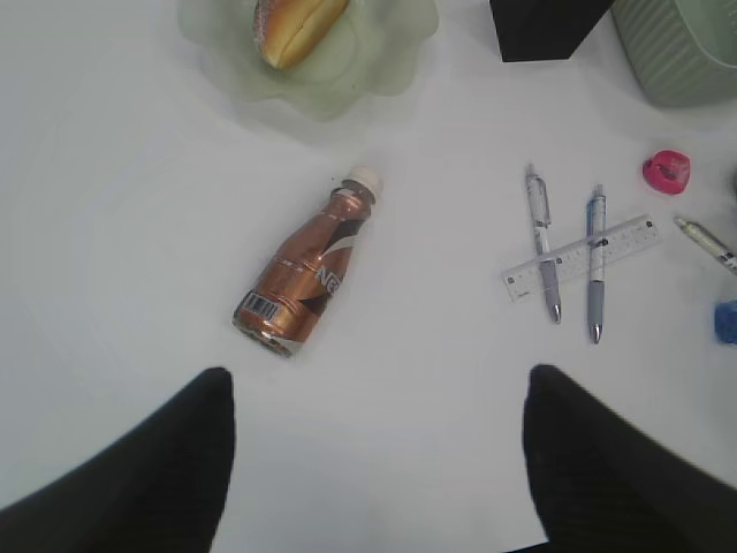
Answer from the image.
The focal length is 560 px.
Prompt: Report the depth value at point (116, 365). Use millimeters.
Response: 439

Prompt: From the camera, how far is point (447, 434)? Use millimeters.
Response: 460

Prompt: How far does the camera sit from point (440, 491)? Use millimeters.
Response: 449

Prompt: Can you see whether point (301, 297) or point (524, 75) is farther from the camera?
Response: point (524, 75)

